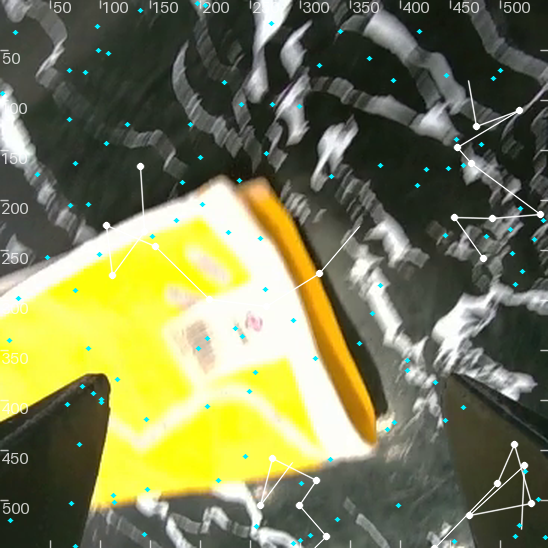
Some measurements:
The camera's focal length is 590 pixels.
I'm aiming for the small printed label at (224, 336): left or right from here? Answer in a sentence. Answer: That's left.
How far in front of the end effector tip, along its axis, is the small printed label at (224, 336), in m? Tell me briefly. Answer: 0.061 m more.
